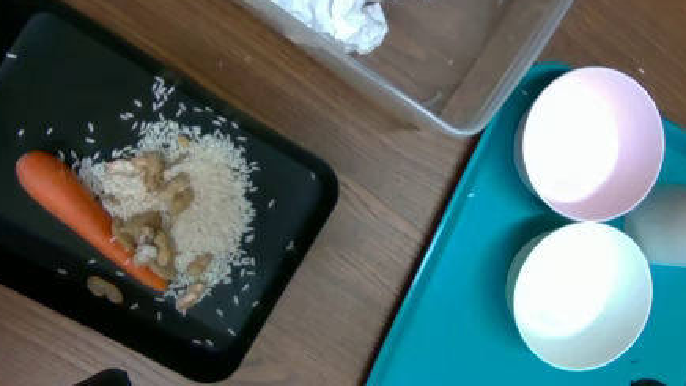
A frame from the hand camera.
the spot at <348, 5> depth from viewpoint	38.4 cm
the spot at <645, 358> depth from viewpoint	44.5 cm
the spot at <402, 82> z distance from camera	42.0 cm
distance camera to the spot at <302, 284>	41.8 cm
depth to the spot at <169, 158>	39.8 cm
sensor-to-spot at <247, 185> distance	40.7 cm
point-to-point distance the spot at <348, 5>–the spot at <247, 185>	15.5 cm
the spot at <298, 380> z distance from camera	42.0 cm
